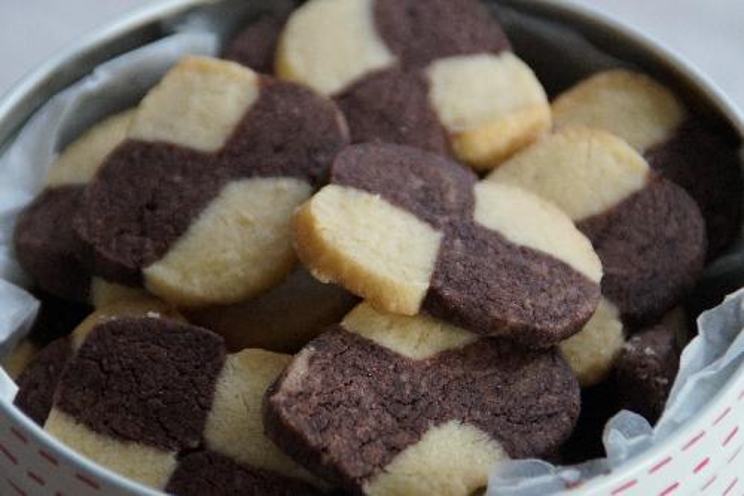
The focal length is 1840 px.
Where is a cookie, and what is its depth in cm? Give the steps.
Location: (448, 246)
Edges: (308, 201), (597, 297)
Span in pixels = sqrt((597 - 308)**2 + (297 - 201)**2) = 305 px
Real span ~ 4.9 cm
Distance from the camera = focal length * real span / span in pixels = 1840 * 4.9 / 305 = 29.6 cm
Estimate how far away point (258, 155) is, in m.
0.314
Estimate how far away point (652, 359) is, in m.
0.296
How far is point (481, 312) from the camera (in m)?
0.288
